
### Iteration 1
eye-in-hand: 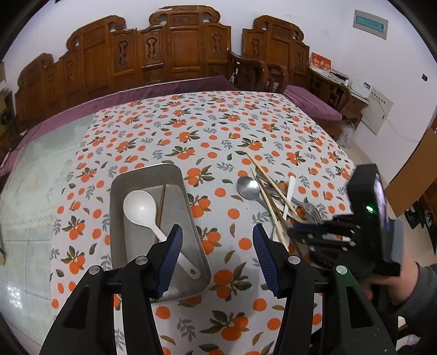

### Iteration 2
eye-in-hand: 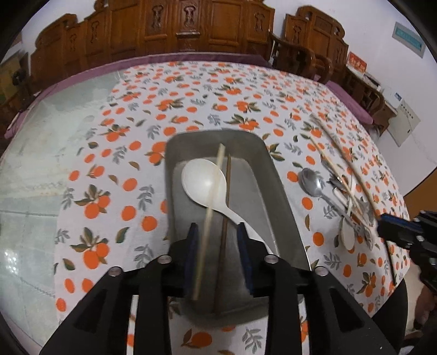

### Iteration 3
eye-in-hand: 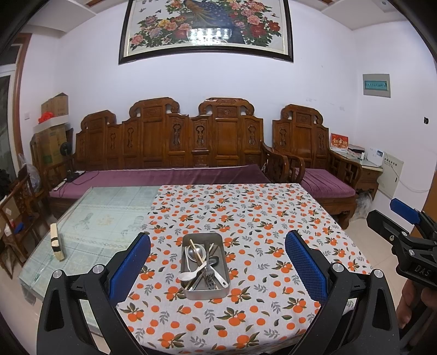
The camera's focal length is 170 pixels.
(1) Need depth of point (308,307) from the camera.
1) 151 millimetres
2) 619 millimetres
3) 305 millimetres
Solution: 3)
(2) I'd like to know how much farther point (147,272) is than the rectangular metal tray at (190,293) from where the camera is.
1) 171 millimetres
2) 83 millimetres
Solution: 2)
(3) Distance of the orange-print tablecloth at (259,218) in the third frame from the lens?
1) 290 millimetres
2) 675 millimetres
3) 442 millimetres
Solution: 2)
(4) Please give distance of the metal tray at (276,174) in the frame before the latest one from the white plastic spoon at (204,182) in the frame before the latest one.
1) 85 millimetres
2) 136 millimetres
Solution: 1)
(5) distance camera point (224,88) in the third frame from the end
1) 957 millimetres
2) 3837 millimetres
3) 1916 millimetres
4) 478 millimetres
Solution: 1)
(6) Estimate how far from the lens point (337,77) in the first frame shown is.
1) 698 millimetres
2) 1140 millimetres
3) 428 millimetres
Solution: 2)
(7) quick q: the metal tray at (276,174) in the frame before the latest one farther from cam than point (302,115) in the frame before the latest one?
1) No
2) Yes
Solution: 1)
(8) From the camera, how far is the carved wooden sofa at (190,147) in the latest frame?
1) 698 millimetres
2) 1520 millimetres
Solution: 2)
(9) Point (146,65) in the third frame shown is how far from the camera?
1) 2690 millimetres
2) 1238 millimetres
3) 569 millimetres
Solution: 2)
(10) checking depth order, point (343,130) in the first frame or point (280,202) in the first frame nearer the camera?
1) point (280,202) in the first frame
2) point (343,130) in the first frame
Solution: 1)
